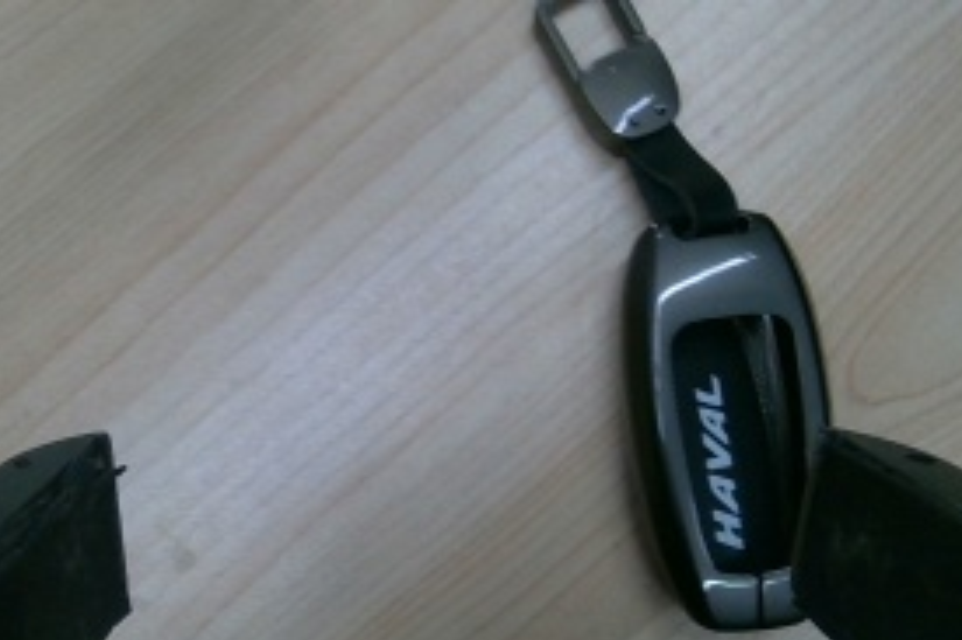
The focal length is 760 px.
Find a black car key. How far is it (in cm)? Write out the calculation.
Pixel: (725, 379)
Endpoints: (627, 320), (798, 282)
Apparent size = √((798 − 627)² + (320 − 282)²) = 175 px
True size ≈ 3.5 cm
Depth = focal length × true size ÷ apparent size = 760 × 3.5 ÷ 175 = 15.2 cm
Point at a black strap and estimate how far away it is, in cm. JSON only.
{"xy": [683, 187], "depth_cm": 16.0}
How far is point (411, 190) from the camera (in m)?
0.18
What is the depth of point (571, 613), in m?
0.17
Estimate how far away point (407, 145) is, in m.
0.18
